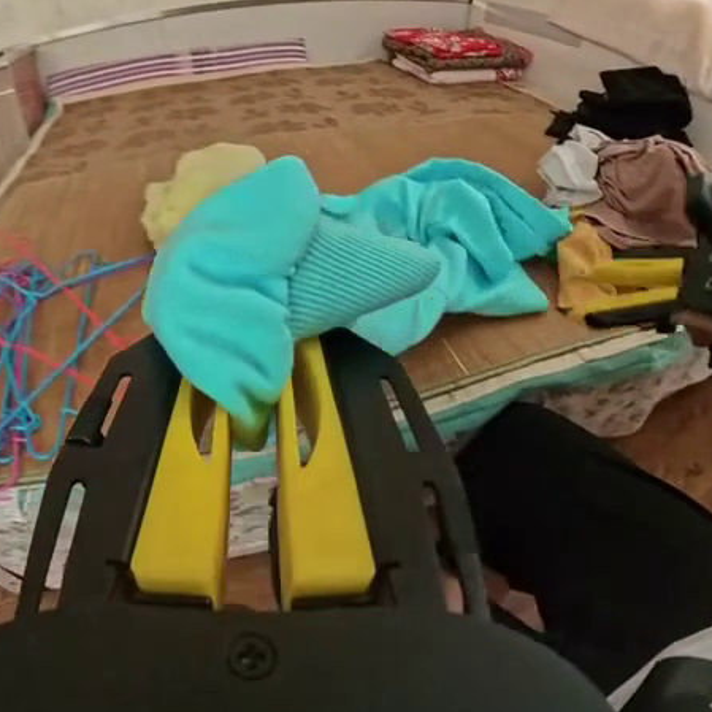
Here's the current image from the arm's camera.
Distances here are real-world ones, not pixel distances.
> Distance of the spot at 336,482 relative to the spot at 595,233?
805 mm
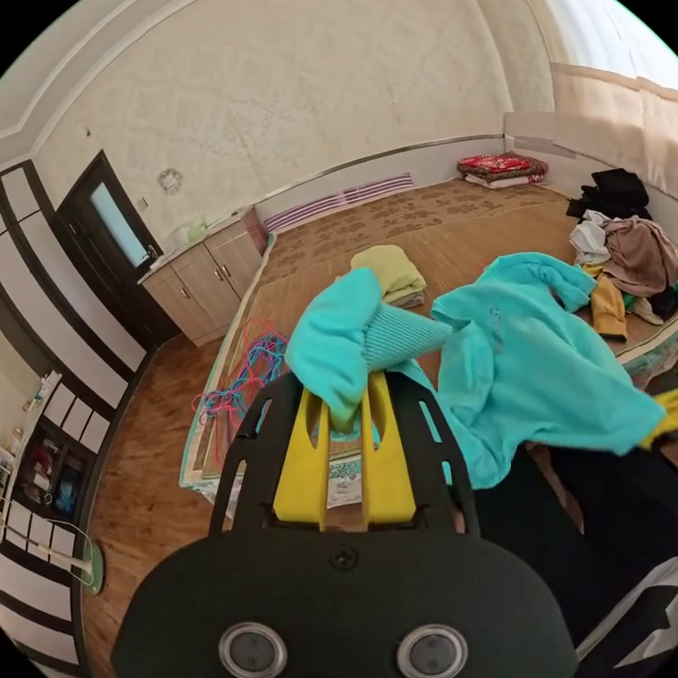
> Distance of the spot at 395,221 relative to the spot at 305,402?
1476 mm
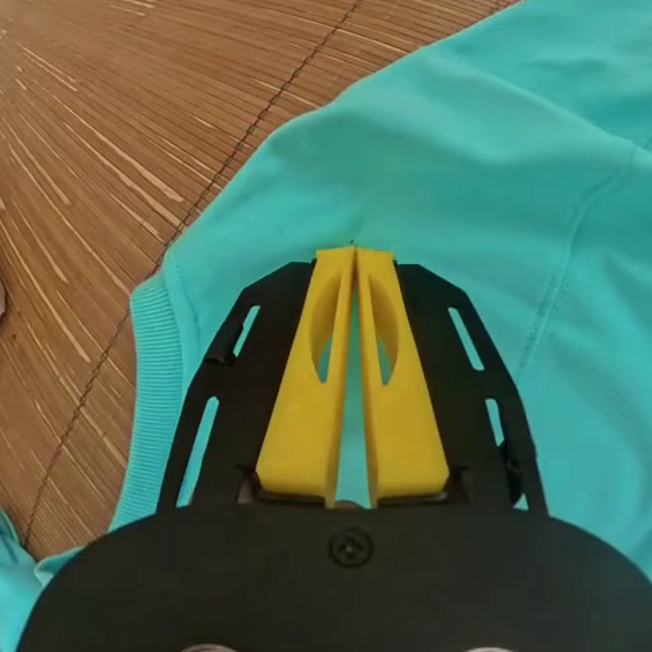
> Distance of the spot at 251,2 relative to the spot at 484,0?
175 mm
